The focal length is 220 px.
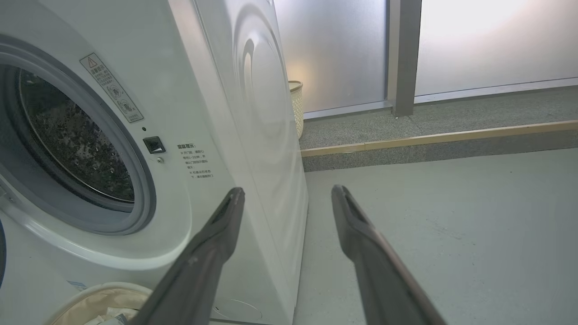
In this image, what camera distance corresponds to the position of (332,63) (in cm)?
113.0

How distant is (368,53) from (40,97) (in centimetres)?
118.7

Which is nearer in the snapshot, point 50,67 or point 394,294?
point 394,294

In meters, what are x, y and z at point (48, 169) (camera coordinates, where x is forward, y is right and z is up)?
(0.422, -0.479, -0.017)

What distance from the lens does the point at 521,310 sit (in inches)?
16.92

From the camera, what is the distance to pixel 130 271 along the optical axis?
43.4 centimetres

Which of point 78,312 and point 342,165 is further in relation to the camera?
point 342,165

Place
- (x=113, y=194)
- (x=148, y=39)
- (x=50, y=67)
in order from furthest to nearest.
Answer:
(x=113, y=194) > (x=50, y=67) > (x=148, y=39)

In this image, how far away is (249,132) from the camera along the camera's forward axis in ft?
1.088

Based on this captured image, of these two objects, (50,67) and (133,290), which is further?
(133,290)

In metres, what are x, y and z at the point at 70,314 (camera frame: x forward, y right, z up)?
(0.416, -0.438, -0.310)

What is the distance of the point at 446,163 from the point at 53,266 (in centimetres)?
131.2

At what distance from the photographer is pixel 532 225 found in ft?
1.926

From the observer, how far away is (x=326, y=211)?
800mm

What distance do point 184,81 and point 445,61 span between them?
4.116 feet

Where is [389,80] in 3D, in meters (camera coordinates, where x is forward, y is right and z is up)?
(1.104, 0.509, 0.405)

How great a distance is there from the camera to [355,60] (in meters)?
1.110

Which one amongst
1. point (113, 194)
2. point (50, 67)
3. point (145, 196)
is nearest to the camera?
point (50, 67)

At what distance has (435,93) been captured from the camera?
111.7 centimetres

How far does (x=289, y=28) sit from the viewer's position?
1.071 metres

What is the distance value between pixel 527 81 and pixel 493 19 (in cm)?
37.7

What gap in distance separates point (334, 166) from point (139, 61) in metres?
0.884

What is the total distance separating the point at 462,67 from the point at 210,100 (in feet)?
4.233
